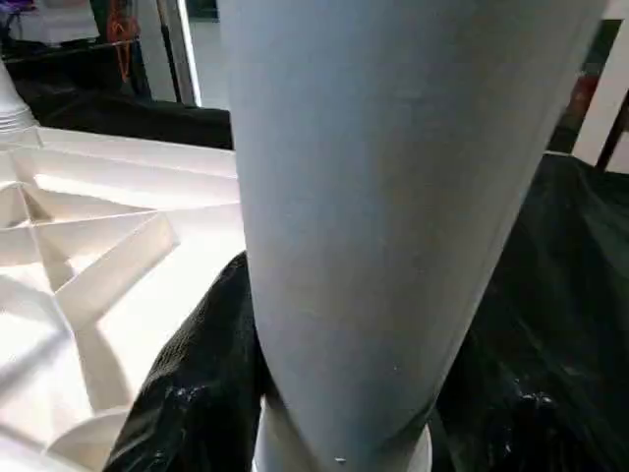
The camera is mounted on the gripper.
Prompt: Who's closer to the camera, the leg at (392, 197) or the spot at pixel (203, 316)?
Response: The leg at (392, 197).

Prompt: Report the point-to-point distance between the spot at pixel (516, 237) and the spot at pixel (203, 316). In centimeters, please.
Response: 32.9 cm.

Prompt: I'm wondering how far the spot at pixel (221, 327) is from the leg at (392, 197). In centimeters, please.
Response: 3.9 cm.

Prompt: Tell me the distance between the spot at pixel (346, 415) and the spot at pixel (11, 268). In centimeters, please.
Response: 32.0 cm.

Prompt: Depth ordering question: the spot at pixel (54, 324) in front of the spot at pixel (221, 327) relative to the camera?
Response: Nope.

Prompt: Please determine whether the spot at pixel (53, 359) is closer to the camera than the spot at pixel (516, 237).
Response: Yep.

Prompt: Tell me the distance between the camera and the spot at pixel (346, 415). In centimeters, please.
Response: 7.1 cm.

